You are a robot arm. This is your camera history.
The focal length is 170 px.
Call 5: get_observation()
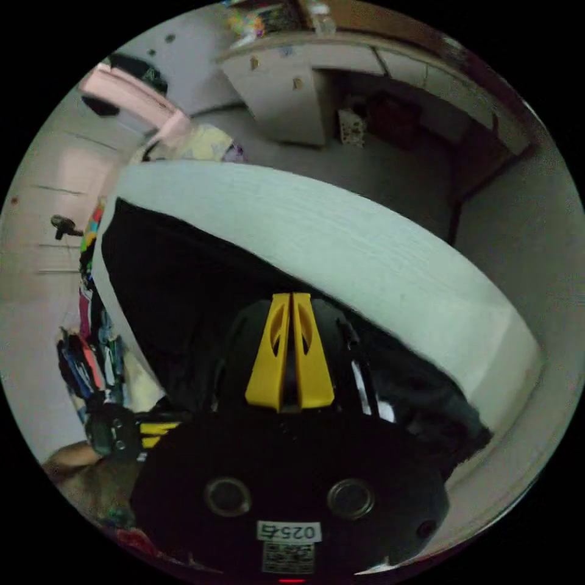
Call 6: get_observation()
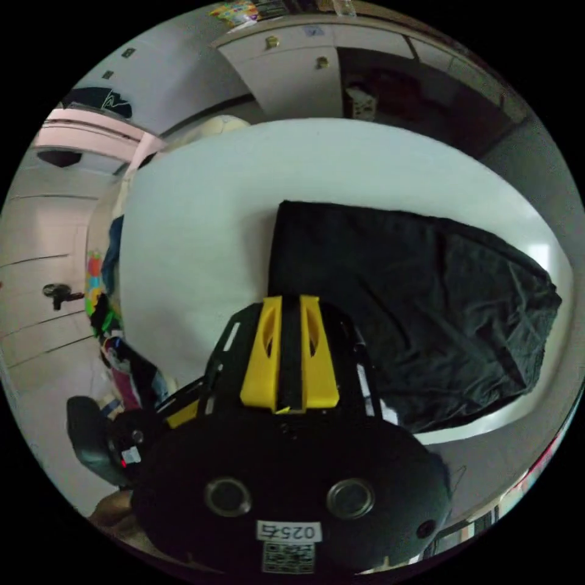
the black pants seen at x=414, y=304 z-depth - 139 mm
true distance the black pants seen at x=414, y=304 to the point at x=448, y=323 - 45 mm
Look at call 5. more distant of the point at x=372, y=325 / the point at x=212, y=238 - The point at x=212, y=238
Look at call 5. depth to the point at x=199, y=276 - 182 mm
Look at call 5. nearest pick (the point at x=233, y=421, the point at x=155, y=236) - The point at x=233, y=421
